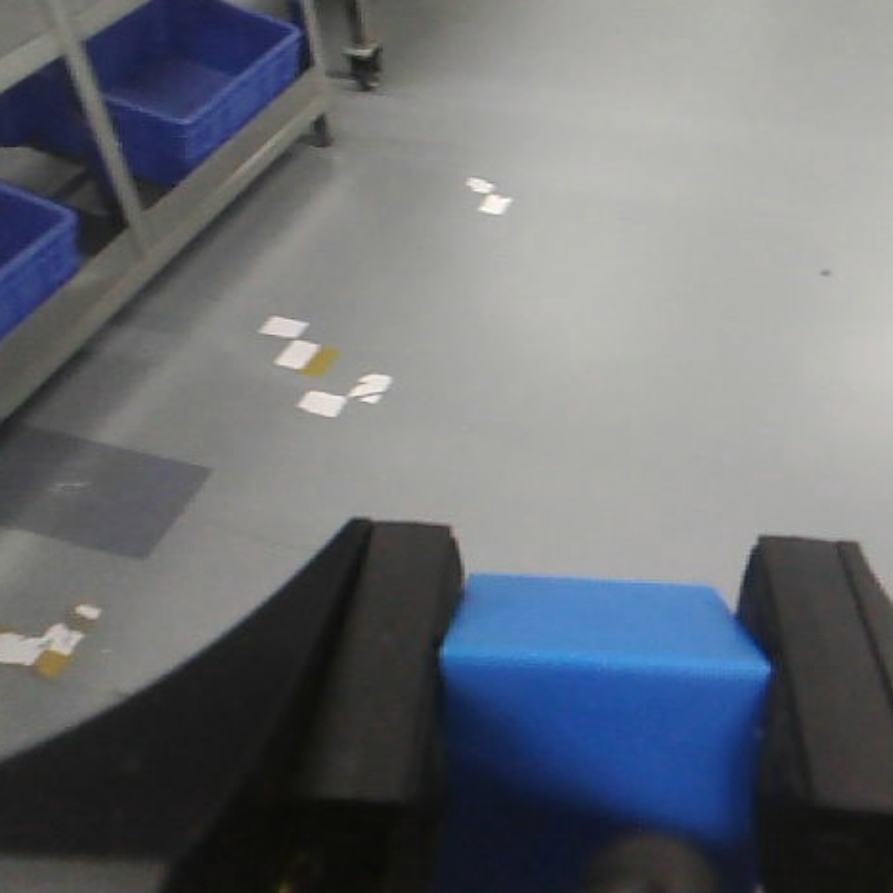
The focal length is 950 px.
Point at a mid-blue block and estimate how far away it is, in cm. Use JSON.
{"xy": [601, 714], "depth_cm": 10.3}
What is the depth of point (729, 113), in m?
2.22
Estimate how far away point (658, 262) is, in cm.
177.6
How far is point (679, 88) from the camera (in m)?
2.31
